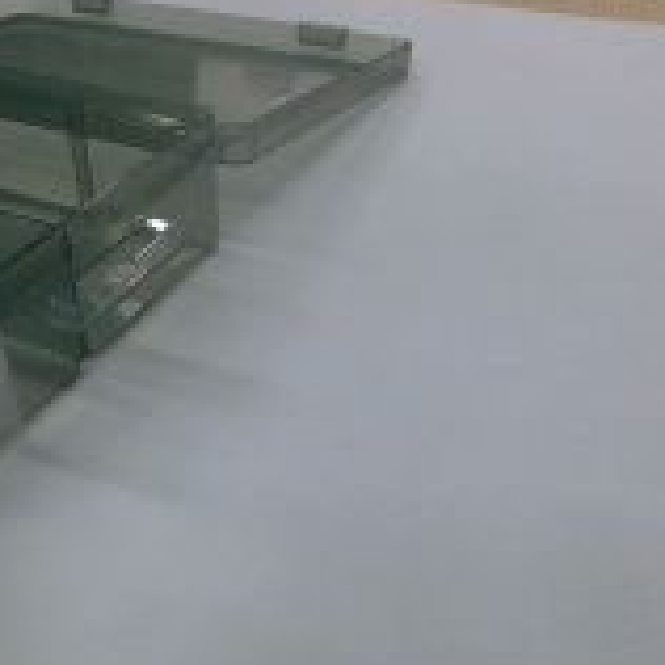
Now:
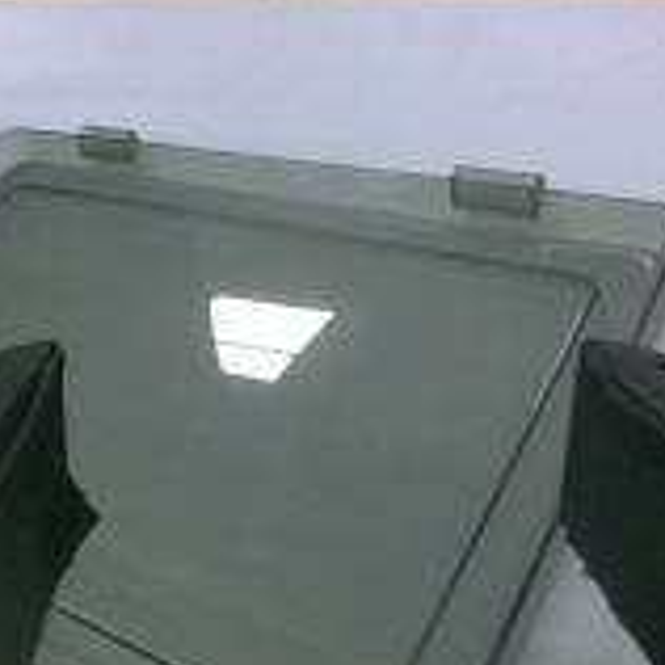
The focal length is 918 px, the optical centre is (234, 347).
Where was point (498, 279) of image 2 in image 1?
[318, 64]
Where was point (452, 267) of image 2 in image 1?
[294, 59]
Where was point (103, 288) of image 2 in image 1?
[82, 55]
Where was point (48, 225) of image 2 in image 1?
[44, 32]
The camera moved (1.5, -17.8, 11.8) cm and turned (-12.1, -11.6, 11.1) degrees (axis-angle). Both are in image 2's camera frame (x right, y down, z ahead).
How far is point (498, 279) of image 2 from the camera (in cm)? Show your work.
In image 1: (318, 64)
Lens distortion: small
Without the rotation = (318, 64) rotated by (12.1, 11.6, -11.1) degrees = (444, -214)
Shift in y = -214 - 279 = -493 px
Pixels from centre = -214 - 347 = -561 px
Depth = (focal length × move down - pixels from centre × move ahead) / shift = (918 × (-17.8) - (-561) × 11.8) / (-493) = (-16340.4 - (-6619.8)) / (-493) = -9720.6 / (-493) = 19.7 cm
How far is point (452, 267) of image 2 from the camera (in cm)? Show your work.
In image 1: (294, 59)
Lens distortion: small
Without the rotation = (294, 59) rotated by (12.1, 11.6, -11.1) degrees = (415, -212)
Shift in y = -212 - 267 = -479 px
Pixels from centre = -212 - 347 = -559 px
Depth = (focal length × move down - pixels from centre × move ahead) / shift = (918 × (-17.8) - (-559) × 11.8) / (-479) = (-16340.4 - (-6596.2)) / (-479) = -9744.2 / (-479) = 20.3 cm
